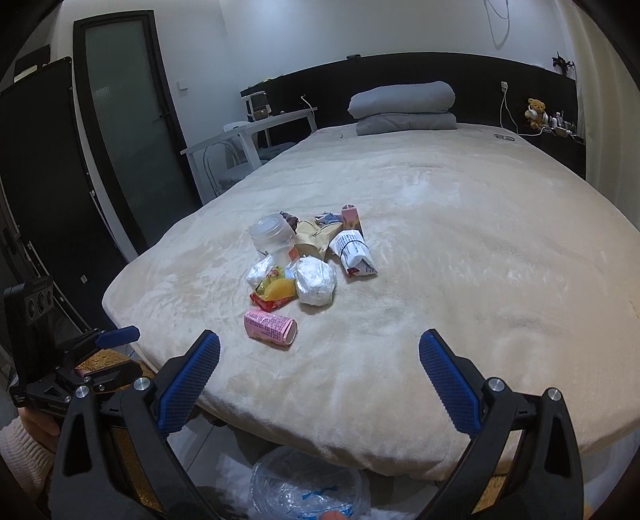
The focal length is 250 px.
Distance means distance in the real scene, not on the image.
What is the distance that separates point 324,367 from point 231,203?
591 mm

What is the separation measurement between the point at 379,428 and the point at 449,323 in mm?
138

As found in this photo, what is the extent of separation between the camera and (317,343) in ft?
0.91

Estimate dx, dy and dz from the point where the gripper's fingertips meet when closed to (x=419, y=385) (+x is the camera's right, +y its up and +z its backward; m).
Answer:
(0.099, -0.080, -0.075)

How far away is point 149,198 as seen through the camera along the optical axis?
128.2 cm

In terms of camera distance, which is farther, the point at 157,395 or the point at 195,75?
the point at 195,75

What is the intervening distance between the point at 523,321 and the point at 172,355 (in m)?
0.48

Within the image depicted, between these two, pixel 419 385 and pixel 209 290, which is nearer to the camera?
pixel 419 385

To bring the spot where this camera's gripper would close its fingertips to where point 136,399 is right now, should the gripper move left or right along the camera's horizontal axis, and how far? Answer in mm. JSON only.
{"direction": "left", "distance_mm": 62}

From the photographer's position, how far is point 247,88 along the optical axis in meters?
1.84

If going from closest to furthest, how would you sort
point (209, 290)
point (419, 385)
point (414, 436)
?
point (414, 436)
point (419, 385)
point (209, 290)

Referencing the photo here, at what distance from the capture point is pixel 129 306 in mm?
414

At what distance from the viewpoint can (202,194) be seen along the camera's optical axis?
5.029 ft

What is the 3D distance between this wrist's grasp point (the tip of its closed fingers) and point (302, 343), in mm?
164

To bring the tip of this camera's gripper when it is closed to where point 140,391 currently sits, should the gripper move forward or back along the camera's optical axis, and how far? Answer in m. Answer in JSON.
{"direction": "back", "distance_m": 0.068}

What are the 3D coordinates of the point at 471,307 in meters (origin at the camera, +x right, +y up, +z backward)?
(0.188, -0.051, -0.252)

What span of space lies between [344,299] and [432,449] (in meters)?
0.21

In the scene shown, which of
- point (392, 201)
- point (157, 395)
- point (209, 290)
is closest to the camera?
point (157, 395)

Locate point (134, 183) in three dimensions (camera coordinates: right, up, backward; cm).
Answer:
(-113.9, 51.1, -116.2)

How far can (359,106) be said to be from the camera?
50.52 inches

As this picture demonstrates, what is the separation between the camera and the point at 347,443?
193 millimetres

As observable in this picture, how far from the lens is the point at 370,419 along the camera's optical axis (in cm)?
19.6

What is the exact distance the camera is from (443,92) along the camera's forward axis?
3.411 feet

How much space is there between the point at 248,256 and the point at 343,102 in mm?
1801

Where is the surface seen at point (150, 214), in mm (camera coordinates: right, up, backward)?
(-1084, 331, -1308)

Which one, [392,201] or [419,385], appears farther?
[392,201]

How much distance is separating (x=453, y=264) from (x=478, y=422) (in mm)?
301
